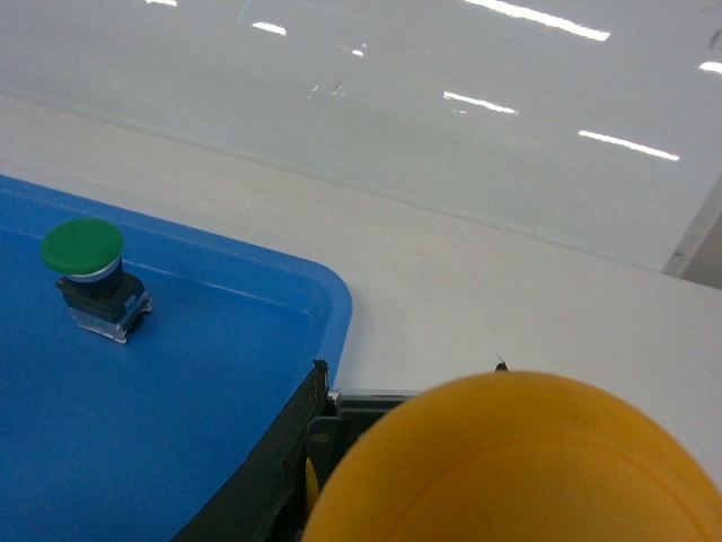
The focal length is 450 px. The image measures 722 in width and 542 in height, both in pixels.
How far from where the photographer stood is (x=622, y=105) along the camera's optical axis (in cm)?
38.5

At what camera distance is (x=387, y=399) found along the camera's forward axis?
3.37 inches

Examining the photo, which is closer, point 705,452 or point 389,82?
point 705,452

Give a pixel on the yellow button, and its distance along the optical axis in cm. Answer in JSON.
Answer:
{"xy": [513, 463], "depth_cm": 5.7}

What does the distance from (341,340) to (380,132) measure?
22.2cm

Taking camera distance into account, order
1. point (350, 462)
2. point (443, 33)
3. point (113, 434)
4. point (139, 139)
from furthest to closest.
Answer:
point (139, 139) → point (443, 33) → point (113, 434) → point (350, 462)

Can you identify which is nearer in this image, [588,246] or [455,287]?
[455,287]

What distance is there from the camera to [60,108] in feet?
1.409

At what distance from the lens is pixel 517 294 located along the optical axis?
0.384 m

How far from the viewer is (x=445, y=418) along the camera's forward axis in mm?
63

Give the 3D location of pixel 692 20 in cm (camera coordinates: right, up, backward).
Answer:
(25.2, 20.1, -34.9)

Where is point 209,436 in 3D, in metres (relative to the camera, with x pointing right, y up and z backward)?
(-0.088, -0.087, -0.254)

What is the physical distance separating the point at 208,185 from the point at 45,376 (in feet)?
0.652

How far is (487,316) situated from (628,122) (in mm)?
215

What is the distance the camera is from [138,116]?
0.429 meters

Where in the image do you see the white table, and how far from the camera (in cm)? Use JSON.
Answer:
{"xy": [475, 271], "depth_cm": 39.0}

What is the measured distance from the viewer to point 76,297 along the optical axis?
0.817ft

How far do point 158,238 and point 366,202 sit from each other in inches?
7.36

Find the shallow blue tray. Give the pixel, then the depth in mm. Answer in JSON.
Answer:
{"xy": [333, 299], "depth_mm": 295}

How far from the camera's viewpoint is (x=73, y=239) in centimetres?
22.9
